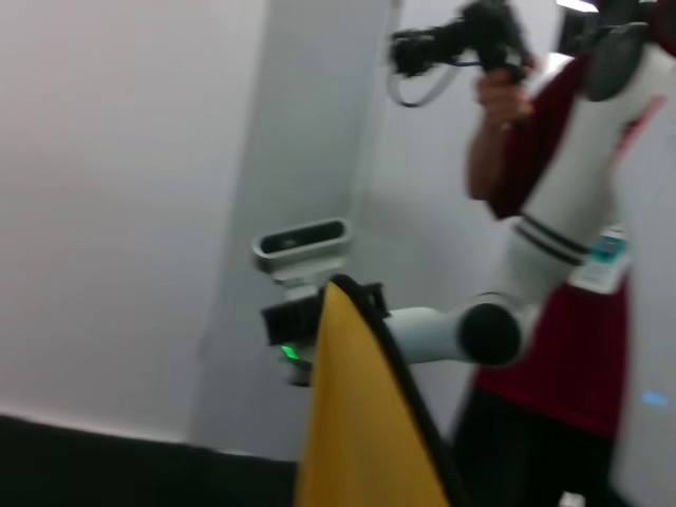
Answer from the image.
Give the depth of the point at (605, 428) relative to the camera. 1034 millimeters
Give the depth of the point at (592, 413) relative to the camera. 1039 millimeters
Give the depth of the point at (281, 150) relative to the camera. 915 millimeters
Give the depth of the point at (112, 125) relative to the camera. 835 millimeters
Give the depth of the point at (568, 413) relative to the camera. 1049 millimeters
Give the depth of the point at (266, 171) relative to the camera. 912 millimeters
